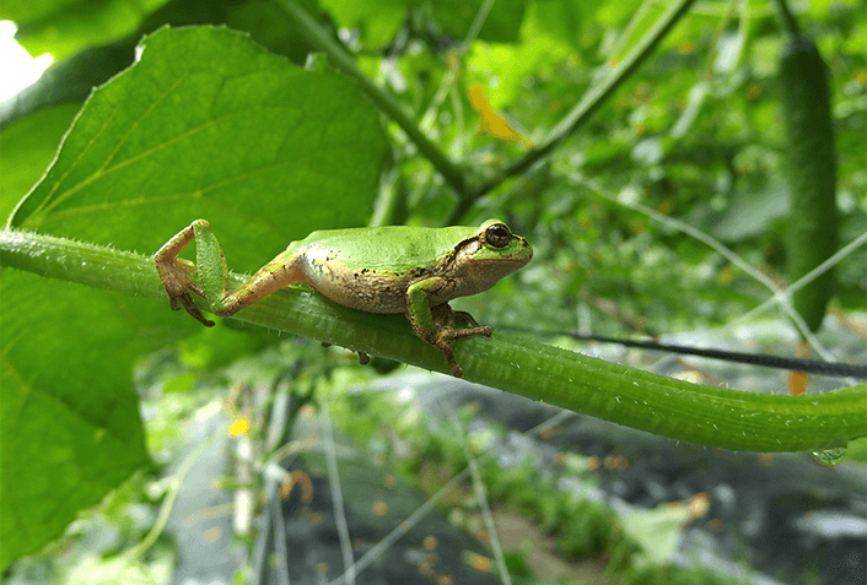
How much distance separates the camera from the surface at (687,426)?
around 8.0 cm

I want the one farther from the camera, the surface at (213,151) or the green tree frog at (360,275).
the surface at (213,151)

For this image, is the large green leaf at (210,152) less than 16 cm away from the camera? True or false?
true

